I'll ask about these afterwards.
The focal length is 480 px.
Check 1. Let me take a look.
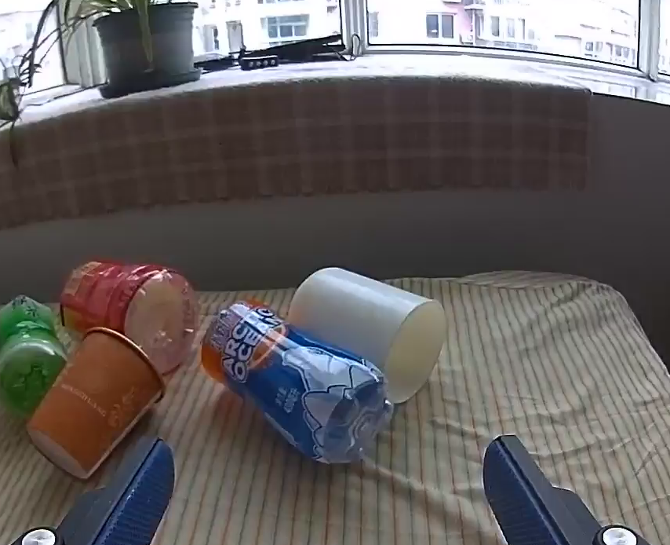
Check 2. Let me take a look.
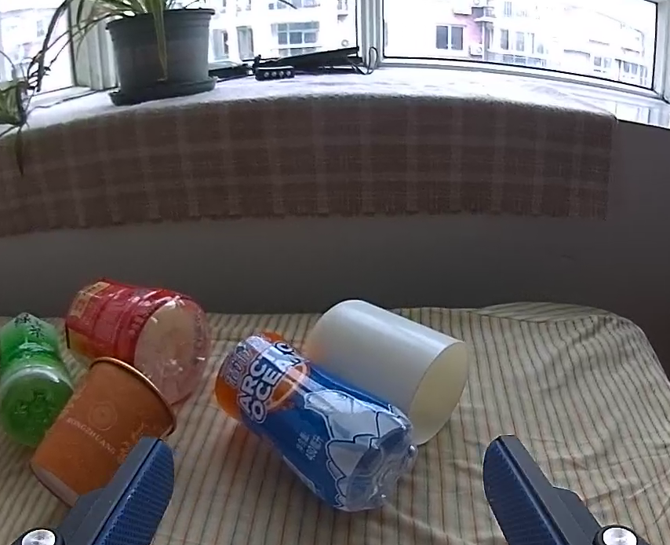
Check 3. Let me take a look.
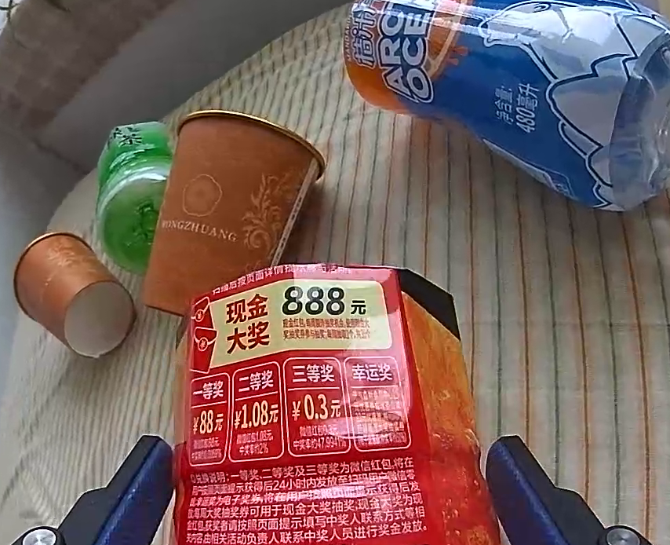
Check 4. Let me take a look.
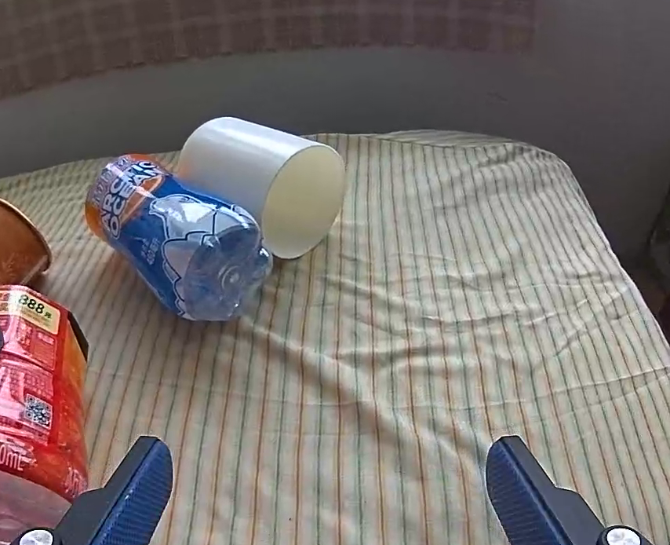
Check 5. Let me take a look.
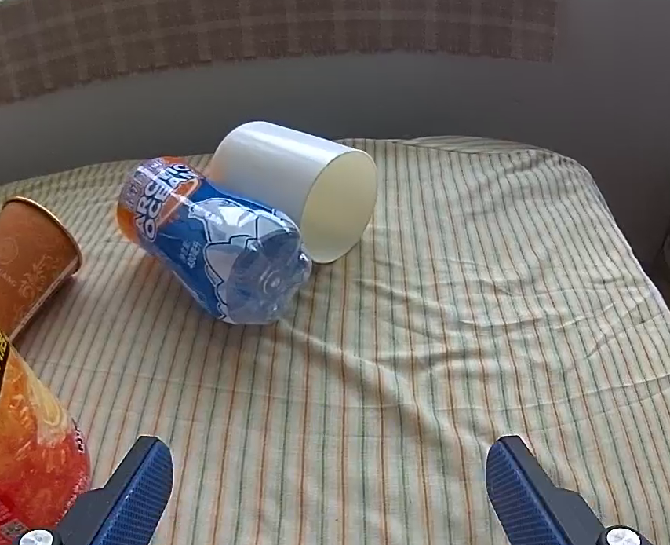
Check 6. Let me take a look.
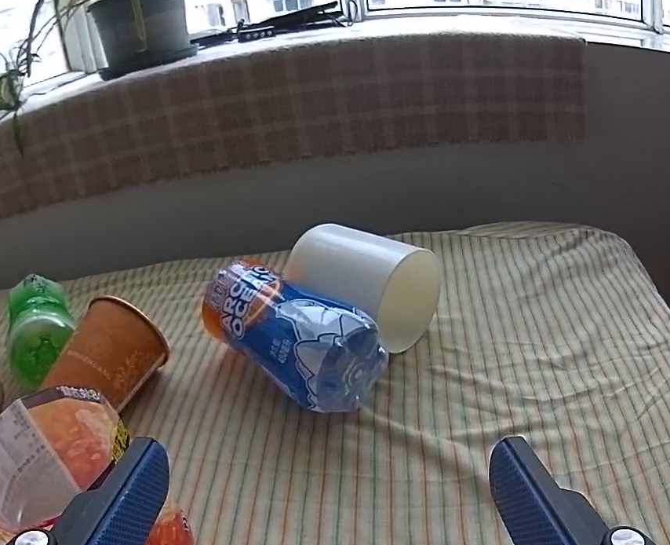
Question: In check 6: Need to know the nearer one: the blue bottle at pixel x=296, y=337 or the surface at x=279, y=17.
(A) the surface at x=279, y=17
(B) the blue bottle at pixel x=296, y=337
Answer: B

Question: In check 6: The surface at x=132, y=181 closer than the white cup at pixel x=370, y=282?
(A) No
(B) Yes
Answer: A

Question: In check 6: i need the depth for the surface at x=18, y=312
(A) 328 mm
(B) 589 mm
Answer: A

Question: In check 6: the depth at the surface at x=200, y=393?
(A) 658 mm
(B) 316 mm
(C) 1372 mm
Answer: B

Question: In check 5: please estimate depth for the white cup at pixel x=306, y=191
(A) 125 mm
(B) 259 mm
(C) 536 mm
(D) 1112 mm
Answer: B

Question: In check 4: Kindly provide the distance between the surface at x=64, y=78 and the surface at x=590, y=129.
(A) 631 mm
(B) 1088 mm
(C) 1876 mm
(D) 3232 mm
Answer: A

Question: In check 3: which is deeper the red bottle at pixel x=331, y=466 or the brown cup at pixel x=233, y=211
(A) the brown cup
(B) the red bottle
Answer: A

